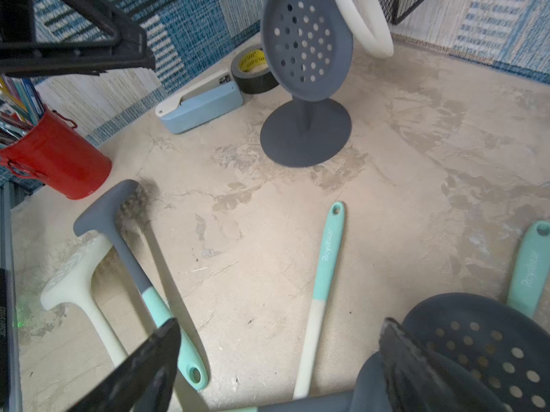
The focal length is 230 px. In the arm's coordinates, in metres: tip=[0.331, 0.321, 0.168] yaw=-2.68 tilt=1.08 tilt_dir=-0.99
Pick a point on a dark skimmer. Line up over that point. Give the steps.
Dark skimmer: at (491, 357)
Where the gripper would land: (314, 357)
Offset right in the picture ≈ 0.127 m
Offset up in the picture ≈ -0.002 m
Picture right, in the arm's axes = (cos(yaw), sin(yaw)) = (cos(-2.68), sin(-2.68)) = (-0.895, -0.445)
Picture up, in the arm's axes = (-sin(yaw), cos(yaw)) = (0.445, -0.895)
Move = offset right * picture right + offset up * picture up = 0.127 * (-0.895, -0.445) + (-0.002) * (0.445, -0.895) = (-0.115, -0.055) m
New position = tip + move = (0.331, 0.321) + (-0.115, -0.055) = (0.216, 0.266) m
Distance to move = sqrt((-0.115)^2 + (-0.055)^2) = 0.127 m
Already lined up (within 0.02 m)? 0.127 >= 0.02, so no
